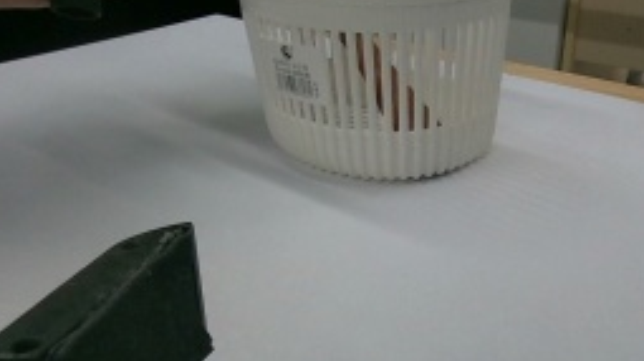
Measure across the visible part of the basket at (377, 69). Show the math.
Physical size: about 14.2 cm
Edges: (260, 95), (506, 28)
Size in the image = sqrt((506 - 260)^2 + (95 - 28)^2) = 255 px
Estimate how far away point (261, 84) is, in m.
0.31
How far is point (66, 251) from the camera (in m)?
0.25
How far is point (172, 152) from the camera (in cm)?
34.2
